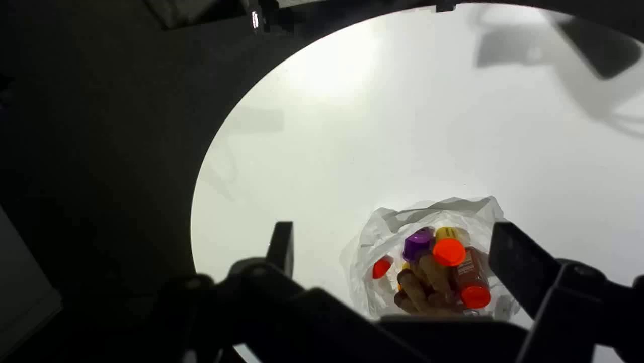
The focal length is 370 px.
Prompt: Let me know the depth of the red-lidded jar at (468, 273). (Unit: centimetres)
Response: Around 59.3 centimetres.

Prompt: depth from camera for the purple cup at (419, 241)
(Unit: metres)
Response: Around 0.625 metres.

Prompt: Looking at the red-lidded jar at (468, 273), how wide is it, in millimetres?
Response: Around 48 millimetres.

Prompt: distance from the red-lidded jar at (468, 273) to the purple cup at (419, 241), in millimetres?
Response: Around 90 millimetres.

